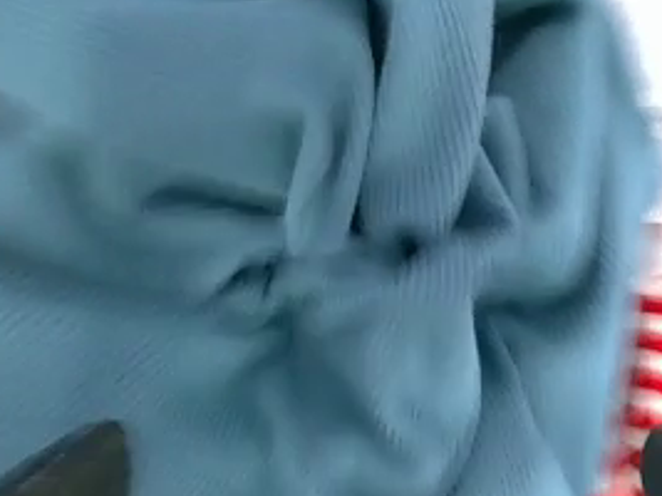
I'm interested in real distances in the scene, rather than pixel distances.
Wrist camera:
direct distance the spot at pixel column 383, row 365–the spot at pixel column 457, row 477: 3 centimetres
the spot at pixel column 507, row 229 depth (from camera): 18 centimetres
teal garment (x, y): column 278, row 259
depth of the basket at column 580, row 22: no basket in view
